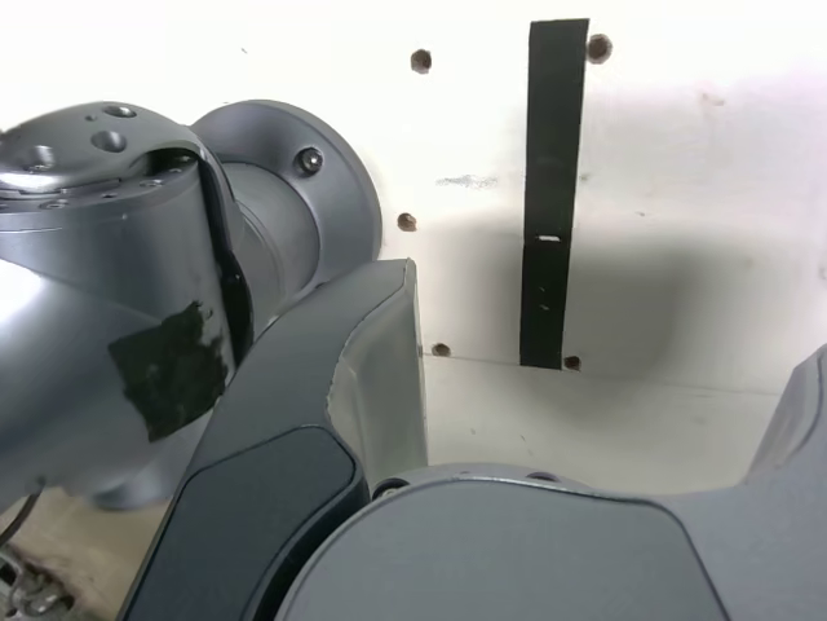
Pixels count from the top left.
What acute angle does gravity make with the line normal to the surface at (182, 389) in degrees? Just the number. 71
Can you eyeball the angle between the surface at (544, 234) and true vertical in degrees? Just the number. 90
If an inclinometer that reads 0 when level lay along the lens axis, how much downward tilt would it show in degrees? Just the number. 55
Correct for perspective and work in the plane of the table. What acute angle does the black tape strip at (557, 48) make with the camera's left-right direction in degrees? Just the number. 85
